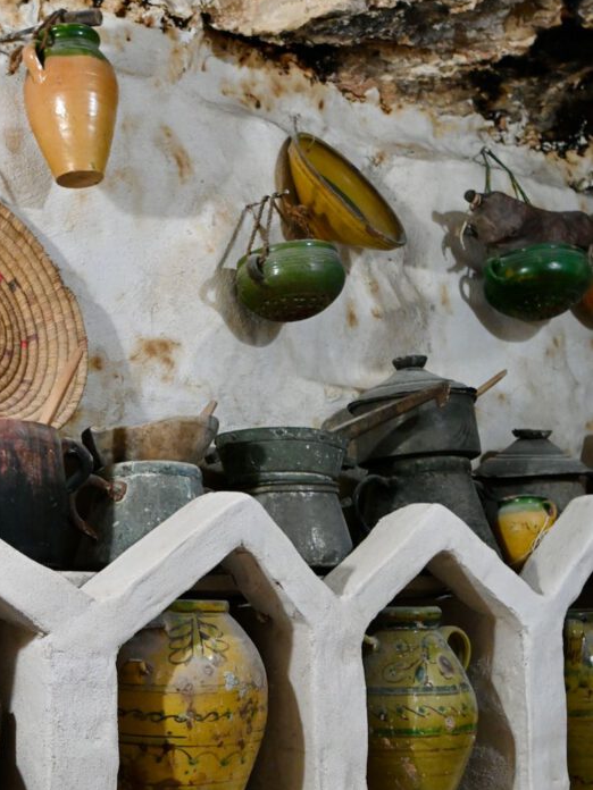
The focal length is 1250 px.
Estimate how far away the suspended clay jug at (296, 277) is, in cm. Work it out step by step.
Opposite edges: (232, 280), (346, 280)
Physical span ≈ 22.3 cm
Apparent span = 346 - 232 = 114 px
Distance from the camera = focal length · physical span / apparent span = 1250 · 22.3 / 114 = 244.5 cm
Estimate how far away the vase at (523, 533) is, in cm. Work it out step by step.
Opposite edges: (518, 496), (518, 571)
Physical span ≈ 15.3 cm
Apparent span = 571 - 496 = 75 px
Distance from the camera = focal length · physical span / apparent span = 1250 · 15.3 / 75 = 255.0 cm
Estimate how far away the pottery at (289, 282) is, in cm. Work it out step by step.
Opposite edges: (232, 282), (345, 282)
Physical span ≈ 22.2 cm
Apparent span = 345 - 232 = 113 px
Distance from the camera = focal length · physical span / apparent span = 1250 · 22.2 / 113 = 245.6 cm
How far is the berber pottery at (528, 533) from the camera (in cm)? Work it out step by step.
Opposite edges: (519, 496), (519, 571)
Physical span ≈ 15.3 cm
Apparent span = 571 - 496 = 75 px
Distance from the camera = focal length · physical span / apparent span = 1250 · 15.3 / 75 = 255.0 cm
